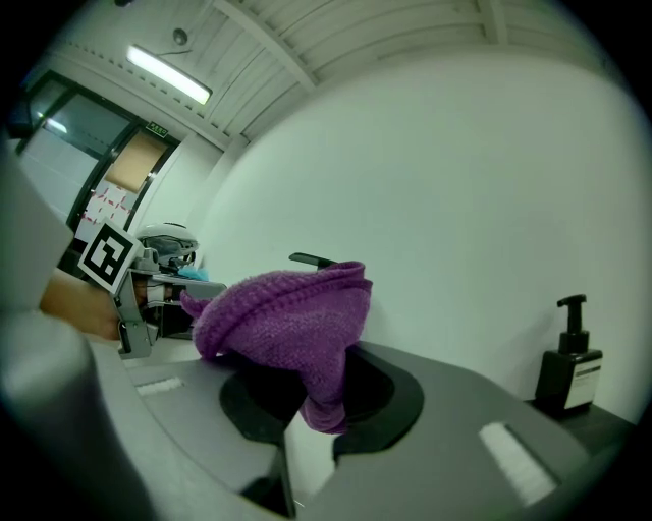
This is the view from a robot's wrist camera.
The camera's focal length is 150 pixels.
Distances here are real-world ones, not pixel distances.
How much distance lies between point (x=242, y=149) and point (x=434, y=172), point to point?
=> ~274.9 cm
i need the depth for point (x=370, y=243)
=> ~28.2 cm
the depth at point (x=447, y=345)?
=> ~16.1 cm
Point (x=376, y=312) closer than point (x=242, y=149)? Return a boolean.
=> true
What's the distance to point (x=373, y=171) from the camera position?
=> ~33.6 cm
